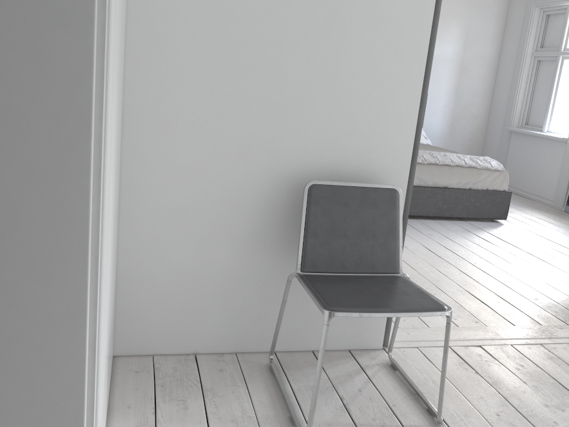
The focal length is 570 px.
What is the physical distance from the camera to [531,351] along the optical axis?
279 centimetres

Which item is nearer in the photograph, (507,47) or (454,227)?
(454,227)

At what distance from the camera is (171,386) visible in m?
2.18

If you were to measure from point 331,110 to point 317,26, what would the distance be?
1.08ft

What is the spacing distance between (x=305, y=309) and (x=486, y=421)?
845 mm

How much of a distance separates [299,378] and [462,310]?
131 centimetres

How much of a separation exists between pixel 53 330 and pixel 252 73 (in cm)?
131

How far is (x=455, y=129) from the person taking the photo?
7.96 meters

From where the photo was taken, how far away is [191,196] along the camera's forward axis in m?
2.27

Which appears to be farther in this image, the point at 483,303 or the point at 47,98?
the point at 483,303

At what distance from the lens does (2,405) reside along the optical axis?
4.09 ft

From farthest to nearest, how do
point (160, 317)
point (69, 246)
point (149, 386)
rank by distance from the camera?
point (160, 317)
point (149, 386)
point (69, 246)

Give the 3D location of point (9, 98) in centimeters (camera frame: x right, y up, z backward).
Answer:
(-52, 22, -109)

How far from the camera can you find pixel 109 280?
171 centimetres

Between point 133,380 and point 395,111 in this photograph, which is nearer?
point 133,380

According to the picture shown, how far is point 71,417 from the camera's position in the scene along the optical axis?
50.8 inches

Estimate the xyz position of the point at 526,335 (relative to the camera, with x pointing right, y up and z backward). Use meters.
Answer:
(1.26, -0.64, -2.95)

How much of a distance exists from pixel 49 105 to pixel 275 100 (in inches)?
48.4

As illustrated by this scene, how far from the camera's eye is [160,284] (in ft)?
7.66

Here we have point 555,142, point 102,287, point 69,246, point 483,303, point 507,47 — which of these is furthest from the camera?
point 507,47

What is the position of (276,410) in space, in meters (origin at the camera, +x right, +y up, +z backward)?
(-0.03, -0.72, -2.09)

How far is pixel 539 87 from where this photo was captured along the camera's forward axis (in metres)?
7.23

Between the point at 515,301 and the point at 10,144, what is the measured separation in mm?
3108
